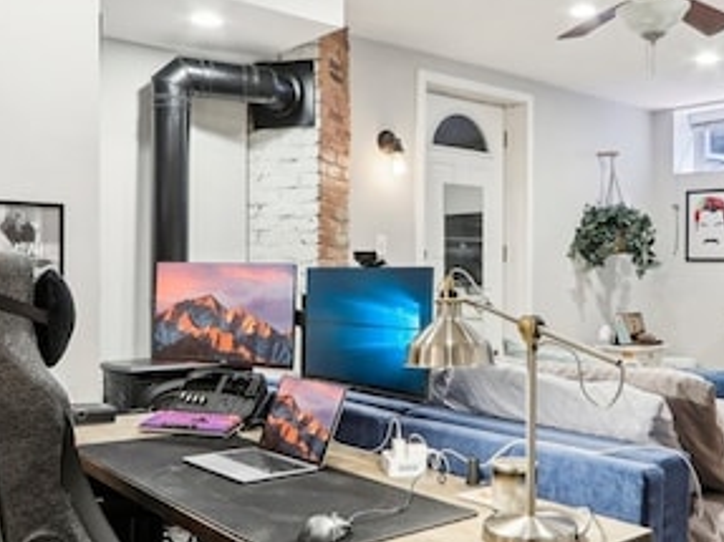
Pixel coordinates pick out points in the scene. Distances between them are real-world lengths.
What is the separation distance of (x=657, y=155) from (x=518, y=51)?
7.09ft

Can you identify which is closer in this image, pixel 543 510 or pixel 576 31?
pixel 543 510

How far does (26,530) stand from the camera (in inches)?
57.9

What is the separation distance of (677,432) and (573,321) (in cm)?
390

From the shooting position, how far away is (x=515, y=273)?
5530mm

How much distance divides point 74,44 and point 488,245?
127 inches

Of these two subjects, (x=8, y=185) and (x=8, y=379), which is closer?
(x=8, y=379)

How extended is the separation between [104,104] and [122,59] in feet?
0.74

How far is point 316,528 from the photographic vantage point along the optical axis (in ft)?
4.88

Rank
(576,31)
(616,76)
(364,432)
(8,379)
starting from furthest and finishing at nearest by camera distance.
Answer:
(616,76), (576,31), (364,432), (8,379)

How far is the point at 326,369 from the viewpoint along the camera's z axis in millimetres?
2463

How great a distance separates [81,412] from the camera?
2.66 meters

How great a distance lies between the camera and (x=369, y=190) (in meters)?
4.67

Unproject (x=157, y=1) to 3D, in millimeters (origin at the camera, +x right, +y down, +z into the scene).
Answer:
(-770, -1042, 3310)

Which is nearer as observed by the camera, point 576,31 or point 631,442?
point 631,442

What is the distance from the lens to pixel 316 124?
394 centimetres

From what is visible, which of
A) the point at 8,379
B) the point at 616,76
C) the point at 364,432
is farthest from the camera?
the point at 616,76

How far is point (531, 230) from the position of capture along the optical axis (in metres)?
5.49

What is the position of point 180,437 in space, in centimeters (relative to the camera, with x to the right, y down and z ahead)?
(-51, 48, 244)

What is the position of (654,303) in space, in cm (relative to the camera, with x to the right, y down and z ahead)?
(234, 26, 628)

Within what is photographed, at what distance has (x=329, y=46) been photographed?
12.8 ft

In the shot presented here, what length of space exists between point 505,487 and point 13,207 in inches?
74.5

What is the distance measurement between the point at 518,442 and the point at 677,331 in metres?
4.79
